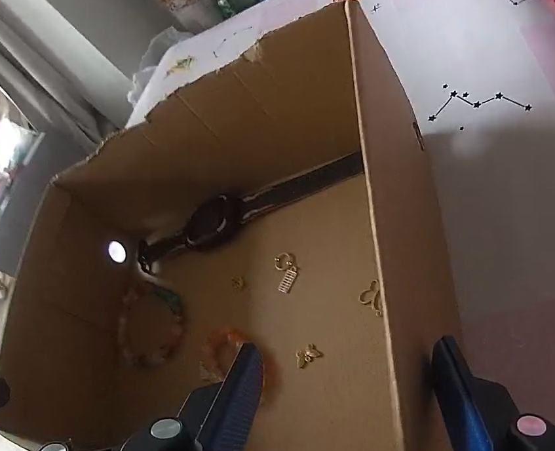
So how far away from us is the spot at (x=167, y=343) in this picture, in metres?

0.298 m

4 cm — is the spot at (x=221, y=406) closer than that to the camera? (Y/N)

N

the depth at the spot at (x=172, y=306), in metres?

0.311 m

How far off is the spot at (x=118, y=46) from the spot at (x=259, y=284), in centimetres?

172.9 cm

